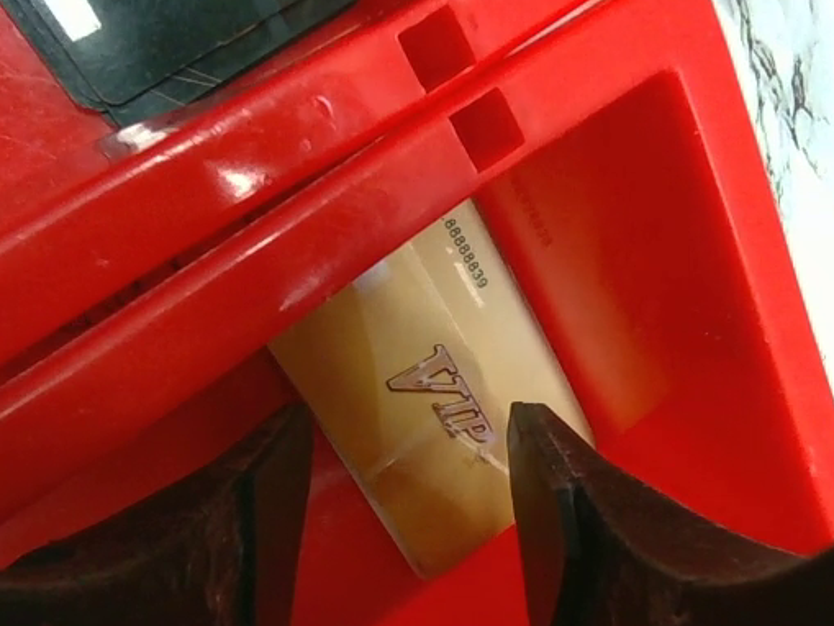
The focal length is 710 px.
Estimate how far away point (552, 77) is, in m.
0.078
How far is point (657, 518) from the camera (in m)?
0.084
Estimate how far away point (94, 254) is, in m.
0.065
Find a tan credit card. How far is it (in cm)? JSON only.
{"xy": [412, 359], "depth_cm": 15.9}
